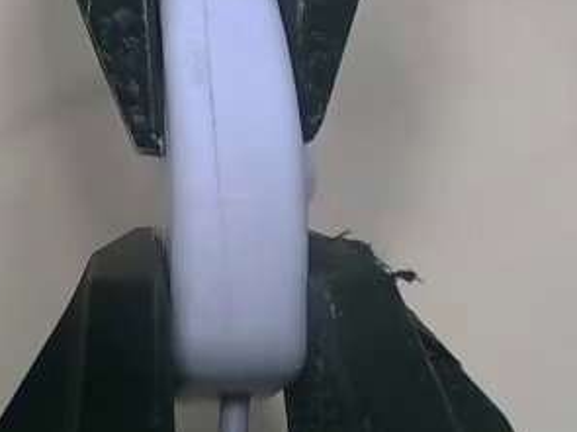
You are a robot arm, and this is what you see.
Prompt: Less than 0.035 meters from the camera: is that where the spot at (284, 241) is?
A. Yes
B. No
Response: B.

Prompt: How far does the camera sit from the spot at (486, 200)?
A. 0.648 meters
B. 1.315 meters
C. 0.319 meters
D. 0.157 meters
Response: D.

